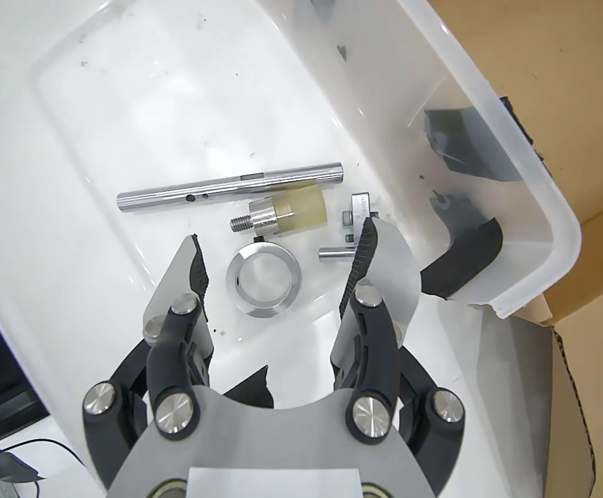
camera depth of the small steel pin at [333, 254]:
192 mm.
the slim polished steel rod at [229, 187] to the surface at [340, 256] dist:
92 mm.
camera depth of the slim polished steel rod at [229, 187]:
185 mm.
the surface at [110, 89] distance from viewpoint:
180 mm.
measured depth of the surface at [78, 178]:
186 mm.
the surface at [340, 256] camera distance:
192 mm.
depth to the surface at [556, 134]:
189 mm.
